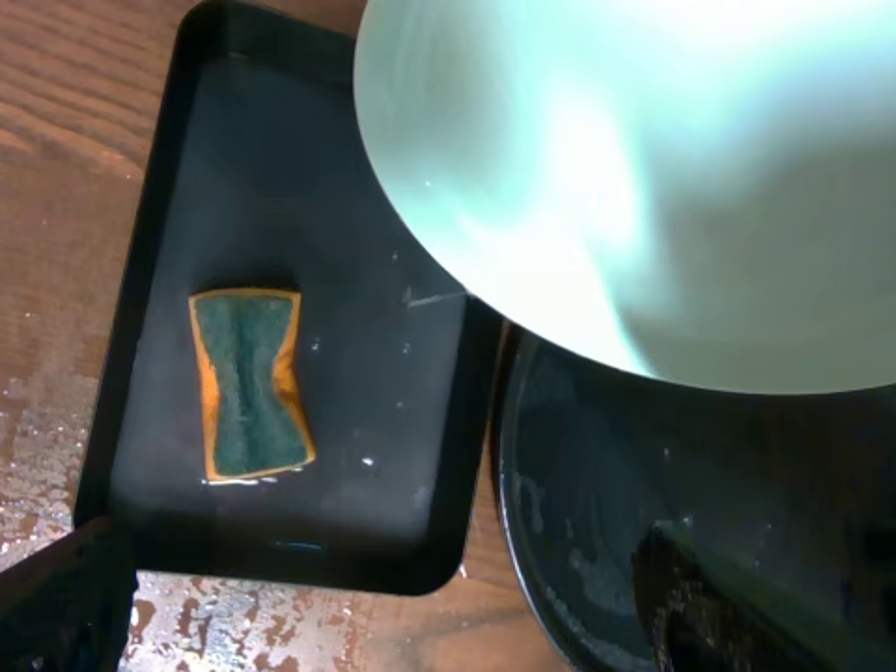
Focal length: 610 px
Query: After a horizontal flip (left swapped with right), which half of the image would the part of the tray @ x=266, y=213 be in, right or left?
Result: right
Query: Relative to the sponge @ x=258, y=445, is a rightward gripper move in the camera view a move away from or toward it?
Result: away from
